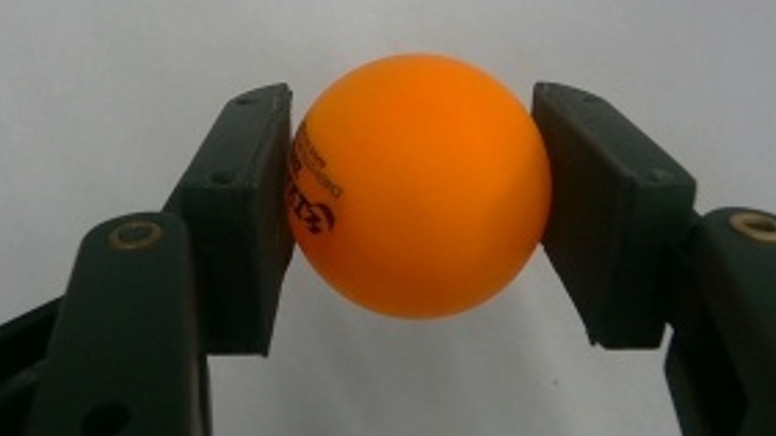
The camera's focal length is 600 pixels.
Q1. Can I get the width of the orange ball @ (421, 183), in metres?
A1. Close to 0.041 metres.

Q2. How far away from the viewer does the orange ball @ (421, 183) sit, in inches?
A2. Somewhere near 3.4 inches.

